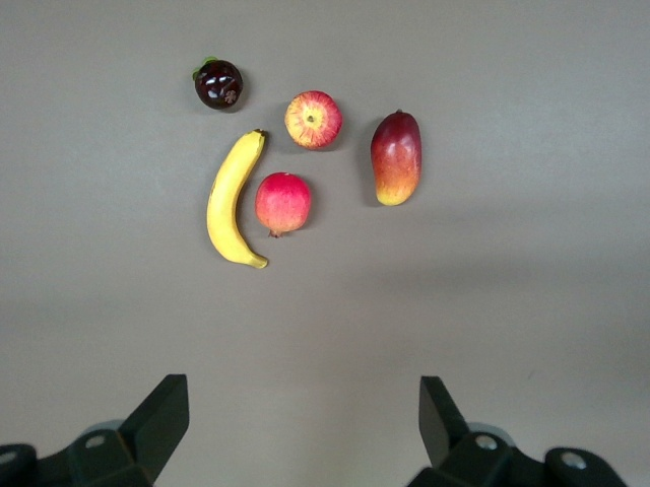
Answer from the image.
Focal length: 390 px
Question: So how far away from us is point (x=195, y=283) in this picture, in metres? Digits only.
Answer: 0.58

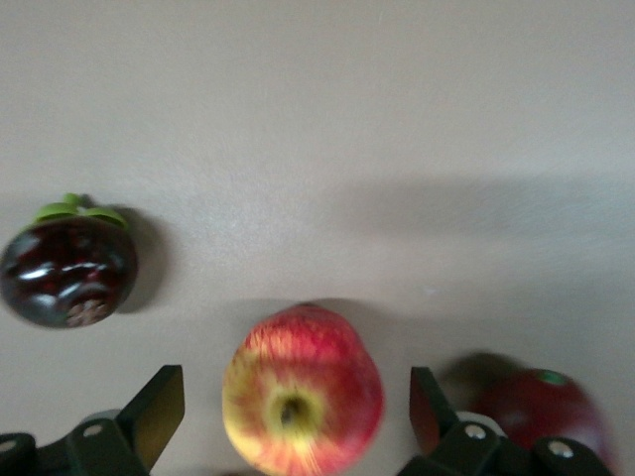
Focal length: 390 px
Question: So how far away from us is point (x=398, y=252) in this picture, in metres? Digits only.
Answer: 0.21

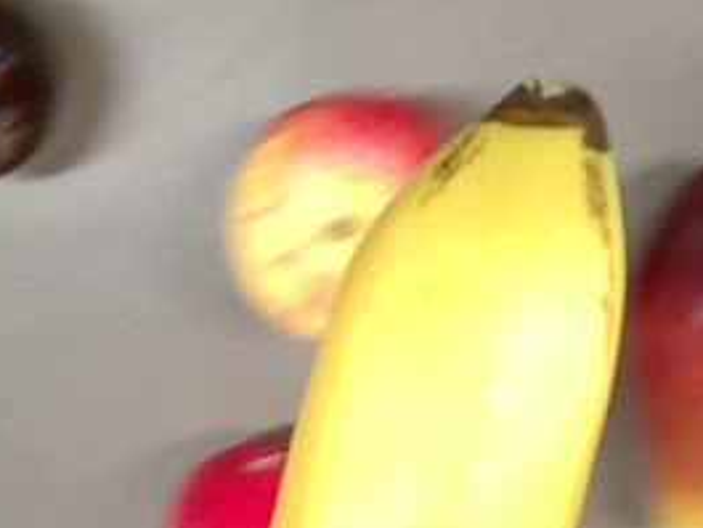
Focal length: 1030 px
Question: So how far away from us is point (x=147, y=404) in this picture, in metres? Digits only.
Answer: 0.36

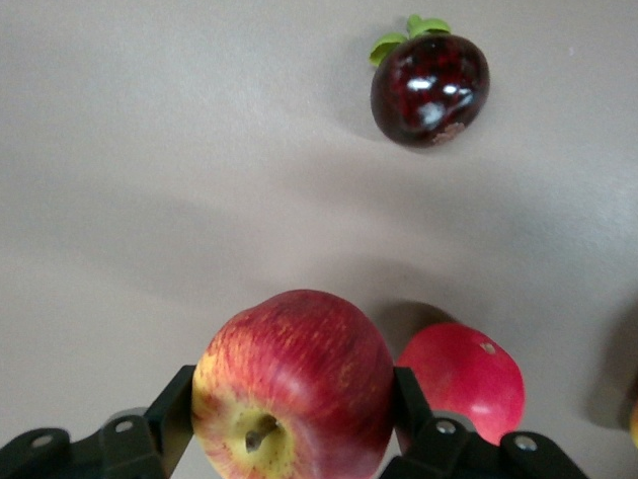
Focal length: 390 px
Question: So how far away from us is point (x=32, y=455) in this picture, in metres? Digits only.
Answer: 0.10

